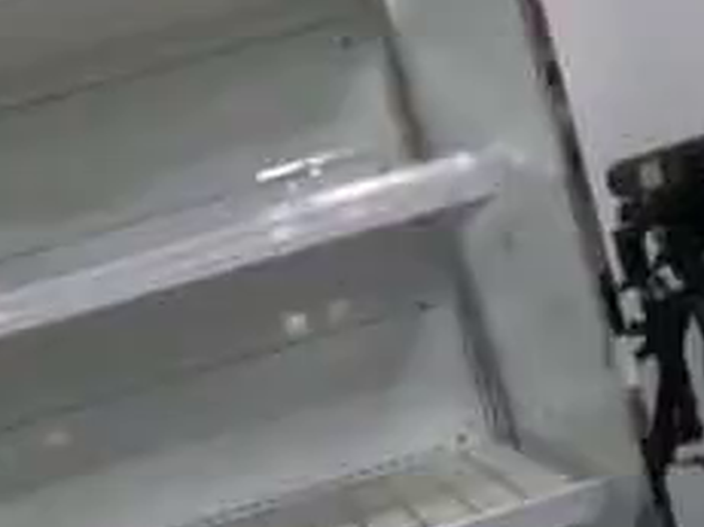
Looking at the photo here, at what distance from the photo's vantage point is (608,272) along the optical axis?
3.220ft

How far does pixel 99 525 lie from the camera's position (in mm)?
1338

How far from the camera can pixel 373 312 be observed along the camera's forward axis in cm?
142.1

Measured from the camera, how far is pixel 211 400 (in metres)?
1.375

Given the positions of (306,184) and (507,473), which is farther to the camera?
(306,184)

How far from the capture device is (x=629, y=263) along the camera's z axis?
4.626 feet

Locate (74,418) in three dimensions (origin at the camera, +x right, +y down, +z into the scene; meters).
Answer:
(-0.381, 0.213, 1.343)

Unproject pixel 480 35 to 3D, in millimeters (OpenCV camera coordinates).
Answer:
(132, -238, 1105)

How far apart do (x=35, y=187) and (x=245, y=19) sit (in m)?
0.373

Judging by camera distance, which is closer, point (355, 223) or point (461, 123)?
point (355, 223)

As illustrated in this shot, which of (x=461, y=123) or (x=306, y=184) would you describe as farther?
(x=306, y=184)

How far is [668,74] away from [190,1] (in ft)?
2.813

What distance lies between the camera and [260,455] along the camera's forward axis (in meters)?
1.381

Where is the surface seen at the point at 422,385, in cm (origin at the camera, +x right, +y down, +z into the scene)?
(9.6, 17.4, 142.5)

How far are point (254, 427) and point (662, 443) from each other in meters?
0.557

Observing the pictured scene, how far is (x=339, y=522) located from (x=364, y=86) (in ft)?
2.077

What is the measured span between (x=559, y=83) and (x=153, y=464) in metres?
0.745

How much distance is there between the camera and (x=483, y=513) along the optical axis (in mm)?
1086

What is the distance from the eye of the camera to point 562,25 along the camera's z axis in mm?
1702

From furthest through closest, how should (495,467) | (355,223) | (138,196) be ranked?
(138,196) → (495,467) → (355,223)

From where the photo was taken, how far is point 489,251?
127.0 cm

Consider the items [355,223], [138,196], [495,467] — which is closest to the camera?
[355,223]

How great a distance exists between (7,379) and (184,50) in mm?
518
